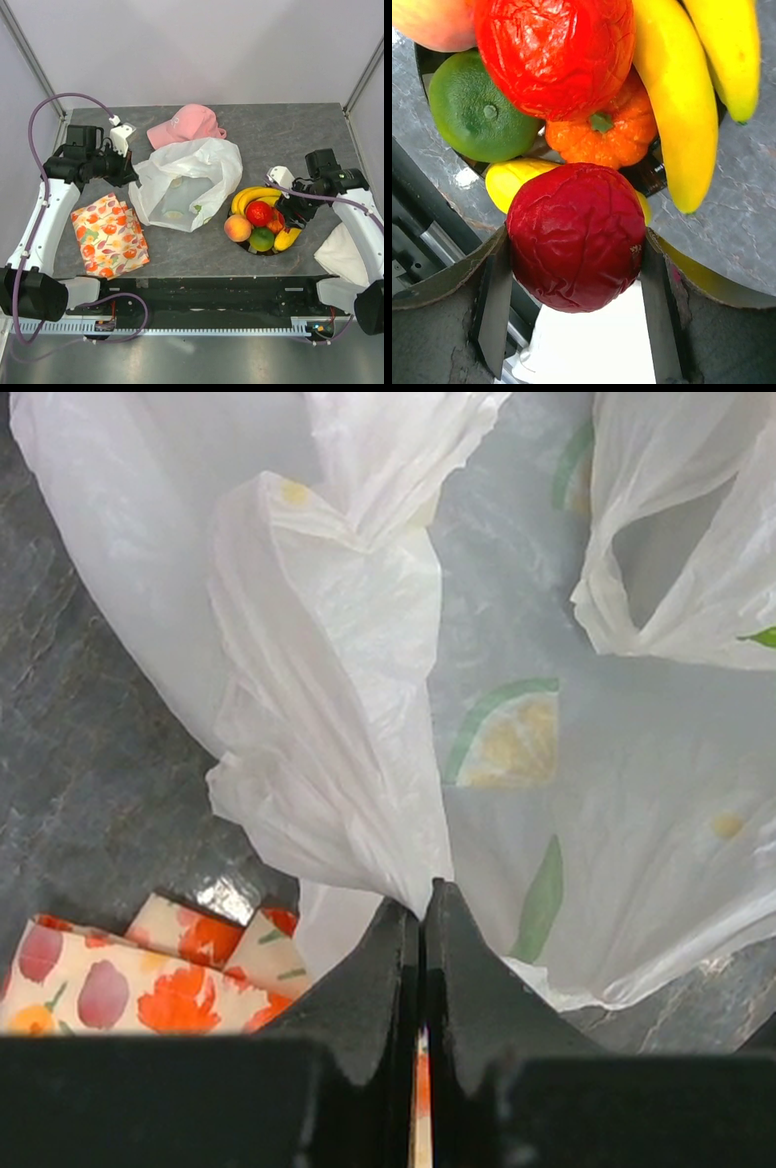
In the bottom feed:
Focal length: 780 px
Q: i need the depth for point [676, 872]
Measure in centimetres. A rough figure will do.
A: 27 cm
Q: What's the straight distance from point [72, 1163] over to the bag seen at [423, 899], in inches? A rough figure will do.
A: 4 in
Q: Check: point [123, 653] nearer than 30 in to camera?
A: Yes
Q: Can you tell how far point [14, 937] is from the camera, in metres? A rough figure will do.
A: 0.34 m
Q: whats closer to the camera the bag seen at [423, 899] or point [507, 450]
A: The bag seen at [423, 899]
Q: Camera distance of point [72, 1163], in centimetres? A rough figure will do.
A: 3 cm
